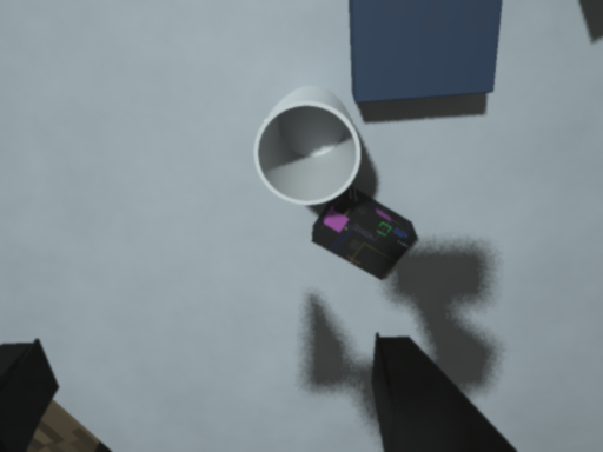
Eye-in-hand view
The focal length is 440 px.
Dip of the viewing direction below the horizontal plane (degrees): 64°
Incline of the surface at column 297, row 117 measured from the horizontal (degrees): 0°
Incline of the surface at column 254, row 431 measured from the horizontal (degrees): 0°
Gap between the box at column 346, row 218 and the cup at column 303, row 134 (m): 0.02 m
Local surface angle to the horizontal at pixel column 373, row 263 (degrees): 0°
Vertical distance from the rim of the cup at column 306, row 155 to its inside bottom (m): 0.07 m
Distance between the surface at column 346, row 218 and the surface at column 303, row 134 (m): 0.06 m
